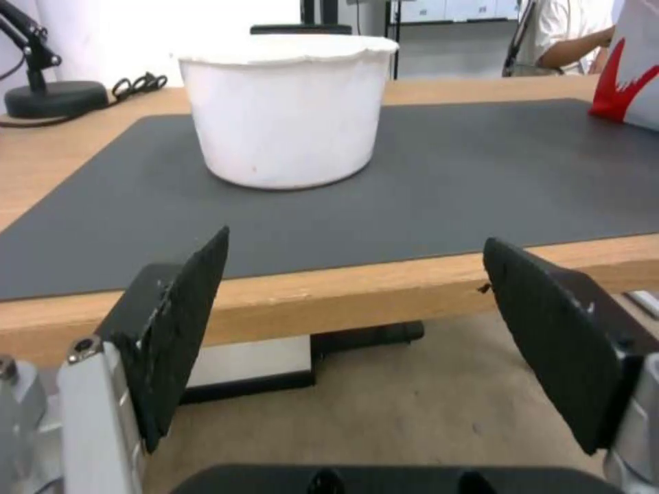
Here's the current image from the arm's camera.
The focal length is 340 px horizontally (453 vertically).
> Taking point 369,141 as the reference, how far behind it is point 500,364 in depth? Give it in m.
~0.866 meters.
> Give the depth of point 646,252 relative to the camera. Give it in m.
~0.260 meters.
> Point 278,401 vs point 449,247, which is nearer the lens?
Point 449,247.
